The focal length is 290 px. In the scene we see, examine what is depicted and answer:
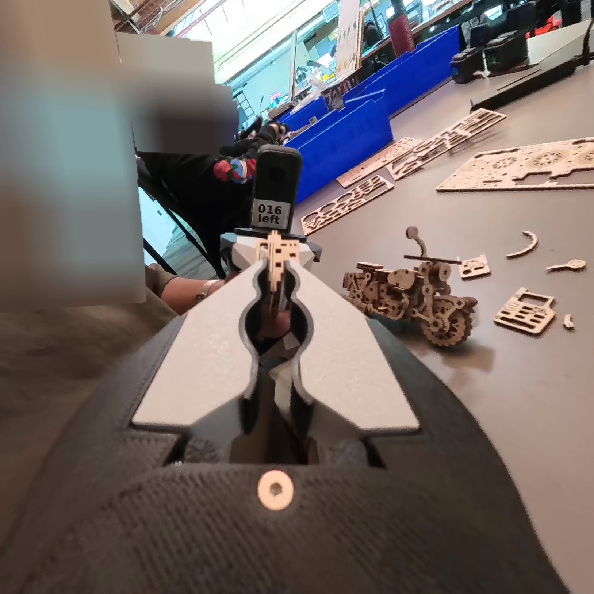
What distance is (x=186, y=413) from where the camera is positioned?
0.213ft

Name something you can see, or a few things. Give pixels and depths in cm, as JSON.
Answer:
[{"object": "partly built wooden motorcycle", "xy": [416, 297], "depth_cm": 24.5}, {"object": "grey table", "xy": [496, 392], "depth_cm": 19.4}]

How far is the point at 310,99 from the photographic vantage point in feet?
5.446

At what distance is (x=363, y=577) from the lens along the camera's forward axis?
0.043 m

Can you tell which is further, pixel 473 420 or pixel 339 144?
pixel 339 144

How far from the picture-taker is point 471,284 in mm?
264

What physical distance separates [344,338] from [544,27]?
328.0 cm

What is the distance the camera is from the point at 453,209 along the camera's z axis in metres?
0.361

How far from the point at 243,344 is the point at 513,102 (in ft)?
2.128

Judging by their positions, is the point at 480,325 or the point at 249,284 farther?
the point at 480,325

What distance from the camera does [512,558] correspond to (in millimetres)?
50

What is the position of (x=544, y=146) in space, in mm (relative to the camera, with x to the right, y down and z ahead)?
(284, -175, 357)

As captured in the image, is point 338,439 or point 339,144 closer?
point 338,439

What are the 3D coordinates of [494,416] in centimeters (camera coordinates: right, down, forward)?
(11.4, 7.0, 18.4)

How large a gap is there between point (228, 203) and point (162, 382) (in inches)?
43.54

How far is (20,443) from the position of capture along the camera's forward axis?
14.8 cm

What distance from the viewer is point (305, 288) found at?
0.359 feet

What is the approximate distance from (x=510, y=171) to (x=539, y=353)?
258 millimetres
